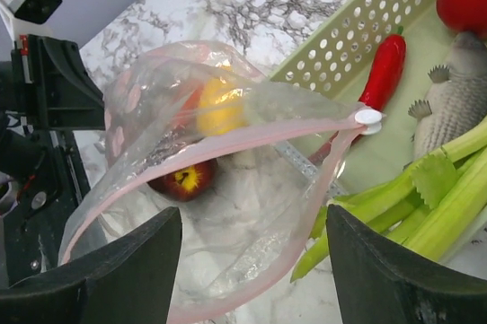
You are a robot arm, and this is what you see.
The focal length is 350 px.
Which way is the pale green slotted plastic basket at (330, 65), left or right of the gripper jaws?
I'm going with right.
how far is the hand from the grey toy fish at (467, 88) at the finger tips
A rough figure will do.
About 23 cm straight-line.
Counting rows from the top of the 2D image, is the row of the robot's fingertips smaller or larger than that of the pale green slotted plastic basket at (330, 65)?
The row number is larger for the robot's fingertips.
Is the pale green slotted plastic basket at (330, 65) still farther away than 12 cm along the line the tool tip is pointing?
Yep.
